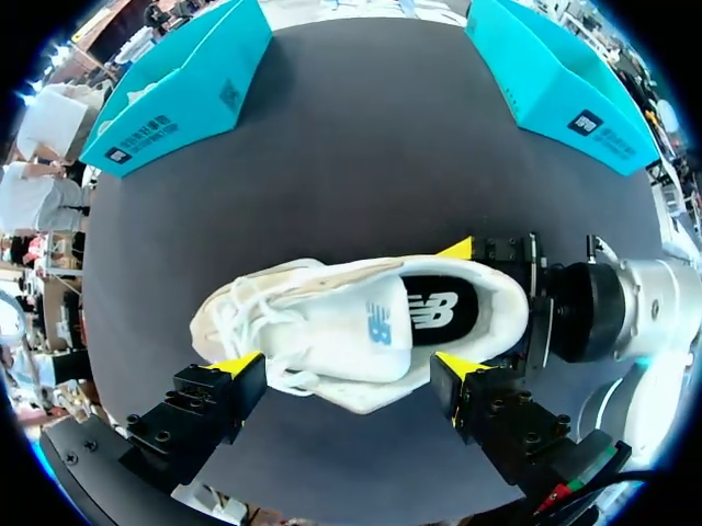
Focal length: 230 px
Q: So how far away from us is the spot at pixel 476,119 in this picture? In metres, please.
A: Roughly 0.228 m from the viewpoint.
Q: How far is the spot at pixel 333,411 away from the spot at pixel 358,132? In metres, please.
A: About 0.325 m, straight-line.
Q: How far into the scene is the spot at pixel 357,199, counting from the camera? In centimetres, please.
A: The depth is 23.7 cm.
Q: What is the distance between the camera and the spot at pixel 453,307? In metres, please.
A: 0.183 m.
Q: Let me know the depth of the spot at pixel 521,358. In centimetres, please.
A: About 14.4 cm.
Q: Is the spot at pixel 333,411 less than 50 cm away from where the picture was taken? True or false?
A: True.
